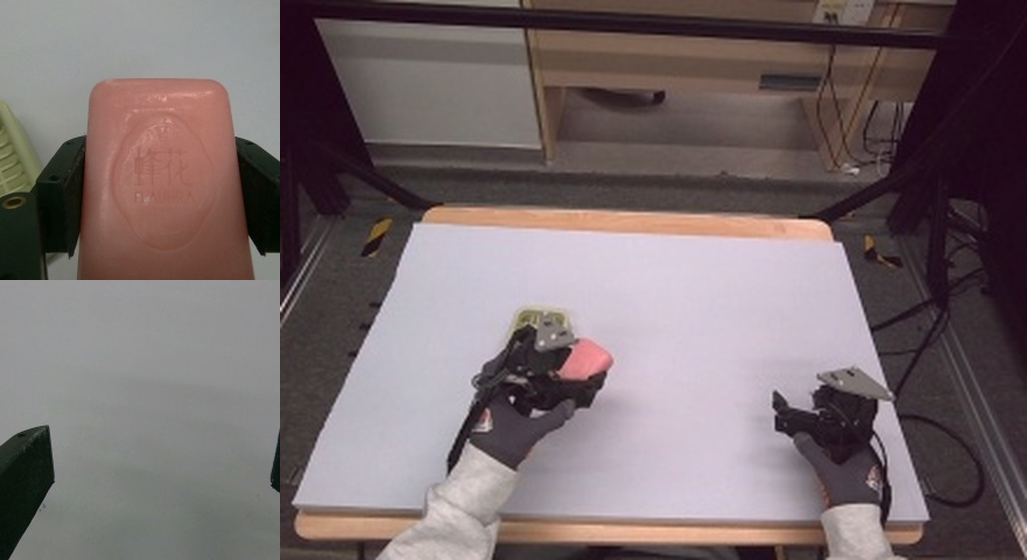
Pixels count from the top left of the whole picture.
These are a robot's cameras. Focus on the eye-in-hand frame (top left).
nearer to lens (the pink soap at (166, 180) / the surface at (213, 29)) ... The pink soap at (166, 180)
d(the pink soap at (166, 180), the surface at (105, 157)) ... 0.8 in
camera depth of the surface at (22, 198) ... 2.6 in
the surface at (61, 49) distance from the surface at (22, 198) ... 8.9 in
depth at the surface at (105, 157) ... 3.2 in
larger camera distance the surface at (153, 182) or the surface at (21, 117) ... The surface at (21, 117)
closest to lens, the surface at (61, 49) or the surface at (46, 145) ... The surface at (46, 145)
range the surface at (21, 117) to the surface at (46, 145) ... 1.5 in
